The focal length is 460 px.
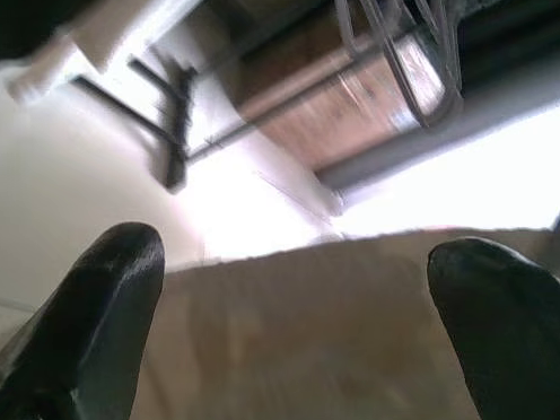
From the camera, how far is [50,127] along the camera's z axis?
815 mm

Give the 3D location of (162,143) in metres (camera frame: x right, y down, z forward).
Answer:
(-0.267, -0.148, 1.007)

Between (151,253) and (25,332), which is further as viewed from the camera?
(151,253)

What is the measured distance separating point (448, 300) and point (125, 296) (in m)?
0.066

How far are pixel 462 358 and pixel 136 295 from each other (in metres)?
0.065

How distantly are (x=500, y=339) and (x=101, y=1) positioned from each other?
1.713ft

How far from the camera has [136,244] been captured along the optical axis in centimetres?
8.8

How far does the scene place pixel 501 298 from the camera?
0.266ft

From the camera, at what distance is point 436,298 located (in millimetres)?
105

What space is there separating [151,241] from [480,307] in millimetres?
66

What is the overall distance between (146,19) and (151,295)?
1.411 ft

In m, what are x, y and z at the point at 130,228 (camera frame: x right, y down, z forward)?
(-0.032, 0.004, 0.096)

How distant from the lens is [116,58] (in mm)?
495

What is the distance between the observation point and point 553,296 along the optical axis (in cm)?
7.6

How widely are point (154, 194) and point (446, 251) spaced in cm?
89.7

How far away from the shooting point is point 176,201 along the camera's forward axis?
3.267ft

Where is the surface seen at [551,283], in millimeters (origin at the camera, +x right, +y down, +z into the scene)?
(46, 12, 79)

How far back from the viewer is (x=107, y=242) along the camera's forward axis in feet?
0.286

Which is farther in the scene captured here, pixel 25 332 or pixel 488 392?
pixel 488 392

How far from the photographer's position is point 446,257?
100mm
